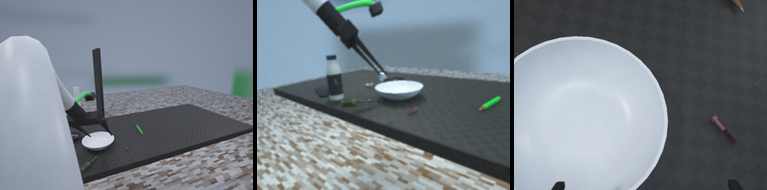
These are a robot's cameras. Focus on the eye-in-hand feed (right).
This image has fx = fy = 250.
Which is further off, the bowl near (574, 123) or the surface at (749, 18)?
It's the surface at (749, 18).

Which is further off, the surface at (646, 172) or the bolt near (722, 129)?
It's the bolt near (722, 129).

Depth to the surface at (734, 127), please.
Maybe 10.3 in.

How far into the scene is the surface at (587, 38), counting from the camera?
Looks like 8.9 in.

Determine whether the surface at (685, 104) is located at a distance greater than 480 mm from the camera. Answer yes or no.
no

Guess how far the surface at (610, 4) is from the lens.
About 11.2 in from the camera.

